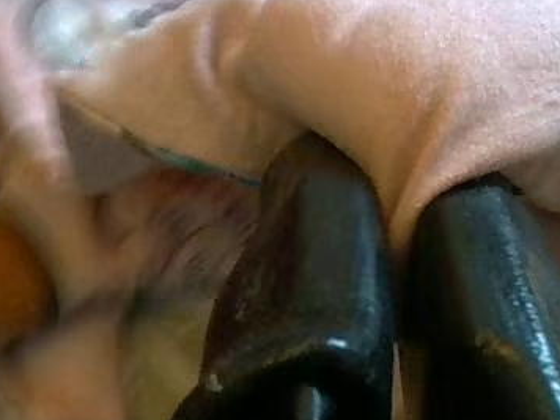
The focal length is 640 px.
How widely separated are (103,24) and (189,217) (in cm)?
13.8

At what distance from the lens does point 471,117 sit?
66 mm

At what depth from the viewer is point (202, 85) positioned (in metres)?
0.099

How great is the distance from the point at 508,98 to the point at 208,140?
0.049 metres

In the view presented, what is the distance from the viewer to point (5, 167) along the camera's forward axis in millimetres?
353

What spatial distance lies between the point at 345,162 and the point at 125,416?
0.324 meters

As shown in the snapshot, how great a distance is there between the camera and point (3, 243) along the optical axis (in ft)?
1.132

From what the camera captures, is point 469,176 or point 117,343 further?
point 117,343

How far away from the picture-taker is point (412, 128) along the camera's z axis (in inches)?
2.59

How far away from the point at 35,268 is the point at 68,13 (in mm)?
155

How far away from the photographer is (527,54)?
73 millimetres

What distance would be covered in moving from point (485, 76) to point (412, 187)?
1.8 centimetres

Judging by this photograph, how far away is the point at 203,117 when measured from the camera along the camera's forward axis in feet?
0.330

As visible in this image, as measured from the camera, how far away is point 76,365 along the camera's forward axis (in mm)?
358

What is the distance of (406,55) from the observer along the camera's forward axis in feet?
0.234

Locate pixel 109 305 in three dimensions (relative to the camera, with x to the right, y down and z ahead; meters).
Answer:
(-0.095, 0.054, 0.367)

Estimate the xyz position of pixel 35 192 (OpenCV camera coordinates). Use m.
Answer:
(-0.128, -0.009, 0.349)

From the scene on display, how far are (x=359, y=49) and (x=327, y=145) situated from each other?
1.4cm

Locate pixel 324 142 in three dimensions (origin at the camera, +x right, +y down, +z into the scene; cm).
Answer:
(0.5, -0.7, 7.0)
